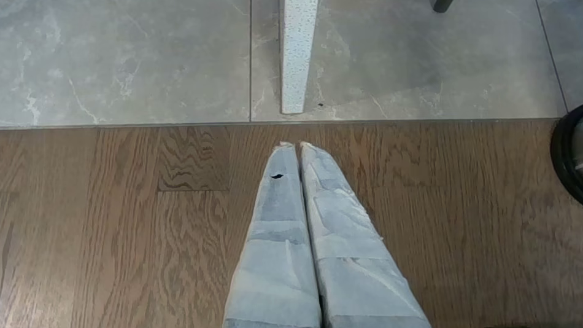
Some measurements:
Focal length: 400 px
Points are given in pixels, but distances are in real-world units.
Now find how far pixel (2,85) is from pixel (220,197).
Around 52.1 cm
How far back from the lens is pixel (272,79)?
Around 81.6 cm
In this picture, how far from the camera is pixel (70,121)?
Around 75.9 cm
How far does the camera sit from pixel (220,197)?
Around 72.1 cm
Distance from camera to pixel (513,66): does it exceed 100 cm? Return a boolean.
False
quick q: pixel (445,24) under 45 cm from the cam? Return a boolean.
False
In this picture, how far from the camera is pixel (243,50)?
Around 83.9 cm
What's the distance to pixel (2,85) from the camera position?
Around 78.0 cm
